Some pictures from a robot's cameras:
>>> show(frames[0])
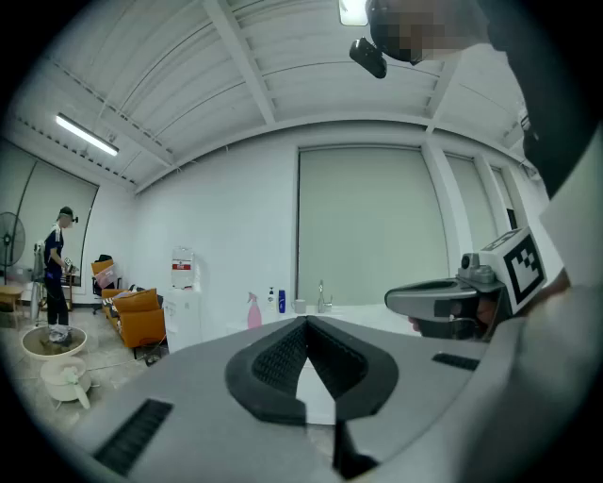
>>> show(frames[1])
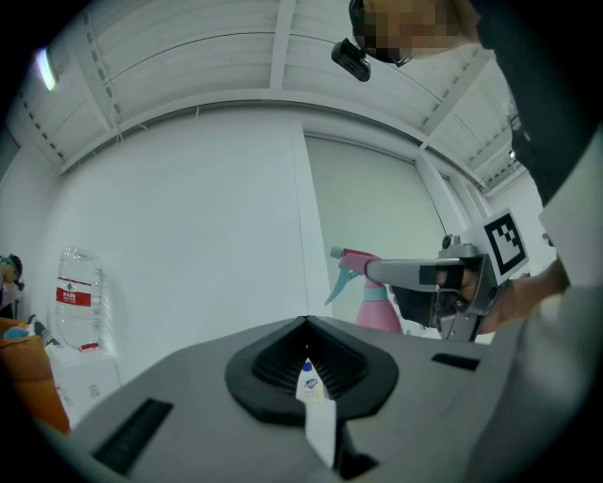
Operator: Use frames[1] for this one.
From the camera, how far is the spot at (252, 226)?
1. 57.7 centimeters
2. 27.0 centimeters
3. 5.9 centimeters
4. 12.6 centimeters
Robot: 1.
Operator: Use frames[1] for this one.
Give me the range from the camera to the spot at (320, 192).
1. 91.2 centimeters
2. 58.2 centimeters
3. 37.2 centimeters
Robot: 1.
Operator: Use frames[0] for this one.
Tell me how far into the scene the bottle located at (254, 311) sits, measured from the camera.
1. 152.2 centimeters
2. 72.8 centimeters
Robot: 2.
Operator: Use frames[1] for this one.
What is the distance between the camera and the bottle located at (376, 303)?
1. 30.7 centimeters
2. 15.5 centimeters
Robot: 2.
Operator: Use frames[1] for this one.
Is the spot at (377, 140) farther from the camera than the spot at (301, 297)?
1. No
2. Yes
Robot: 2.
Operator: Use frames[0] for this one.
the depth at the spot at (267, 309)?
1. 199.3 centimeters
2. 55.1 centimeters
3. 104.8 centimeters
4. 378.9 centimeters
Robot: 3.
